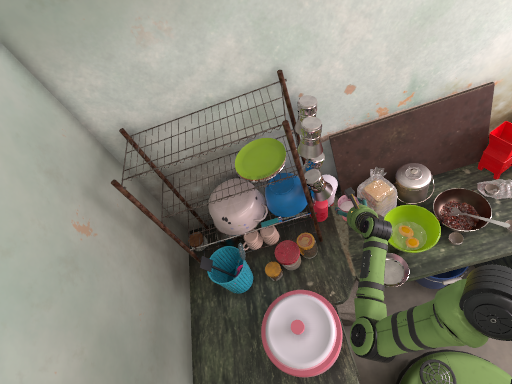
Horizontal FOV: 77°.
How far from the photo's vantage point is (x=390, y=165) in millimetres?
1206

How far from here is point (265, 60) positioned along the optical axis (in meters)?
0.87

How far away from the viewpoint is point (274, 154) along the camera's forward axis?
1.00 meters

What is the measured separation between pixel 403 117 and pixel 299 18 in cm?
52.4

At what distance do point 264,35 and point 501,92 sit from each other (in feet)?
2.85

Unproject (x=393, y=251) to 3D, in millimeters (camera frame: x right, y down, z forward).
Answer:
(488, 211, 1137)

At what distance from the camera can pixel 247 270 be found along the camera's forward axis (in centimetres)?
115.4

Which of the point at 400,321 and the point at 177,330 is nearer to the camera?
the point at 400,321

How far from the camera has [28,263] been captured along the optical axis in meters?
0.62

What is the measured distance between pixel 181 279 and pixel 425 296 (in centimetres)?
135.0

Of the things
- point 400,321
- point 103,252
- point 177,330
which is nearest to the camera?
point 400,321

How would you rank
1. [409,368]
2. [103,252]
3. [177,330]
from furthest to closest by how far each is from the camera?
[409,368]
[177,330]
[103,252]

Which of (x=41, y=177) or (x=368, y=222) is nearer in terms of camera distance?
(x=41, y=177)

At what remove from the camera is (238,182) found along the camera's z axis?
1140 millimetres

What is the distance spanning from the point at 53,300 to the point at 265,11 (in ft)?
2.61

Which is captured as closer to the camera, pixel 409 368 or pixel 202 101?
pixel 202 101

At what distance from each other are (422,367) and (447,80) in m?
1.18

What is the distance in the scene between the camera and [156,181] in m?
1.17

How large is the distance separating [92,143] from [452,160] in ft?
4.13

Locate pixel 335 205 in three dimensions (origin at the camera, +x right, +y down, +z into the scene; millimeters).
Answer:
(325, 55, 1309)

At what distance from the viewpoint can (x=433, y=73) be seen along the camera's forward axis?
3.243 feet

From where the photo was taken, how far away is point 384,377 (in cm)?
161.3

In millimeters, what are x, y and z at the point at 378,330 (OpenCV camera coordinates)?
(272, 307, 710)
